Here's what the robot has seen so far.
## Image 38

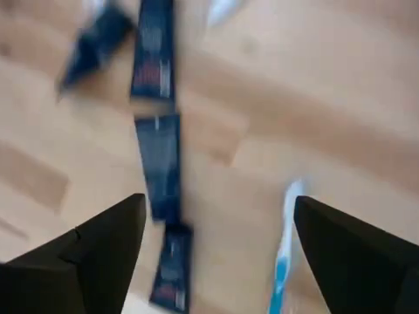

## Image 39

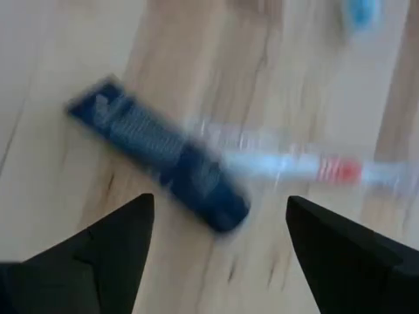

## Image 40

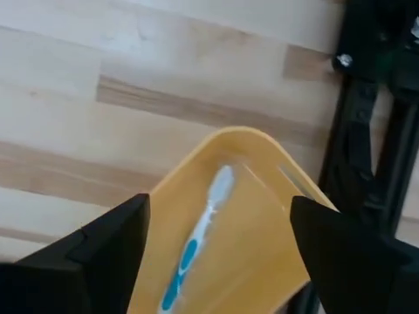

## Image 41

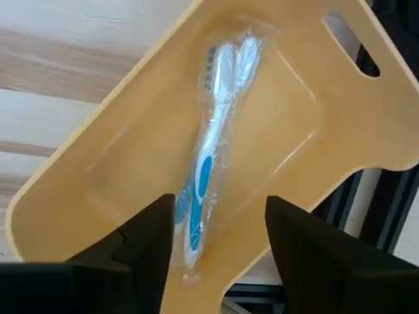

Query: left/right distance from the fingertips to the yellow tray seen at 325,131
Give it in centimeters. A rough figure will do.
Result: It's 9 centimetres to the right.
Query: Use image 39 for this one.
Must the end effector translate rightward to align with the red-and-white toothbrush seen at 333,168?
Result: Yes
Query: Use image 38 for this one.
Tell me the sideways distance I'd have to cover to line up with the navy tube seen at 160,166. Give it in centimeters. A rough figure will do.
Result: About 4 centimetres to the left.
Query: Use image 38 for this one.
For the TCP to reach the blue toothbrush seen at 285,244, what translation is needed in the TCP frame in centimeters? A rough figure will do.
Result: Approximately 7 centimetres to the right, 11 centimetres down and 12 centimetres forward.
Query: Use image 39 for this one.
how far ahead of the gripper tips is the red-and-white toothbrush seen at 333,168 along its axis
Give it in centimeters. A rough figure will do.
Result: Close to 7 centimetres.
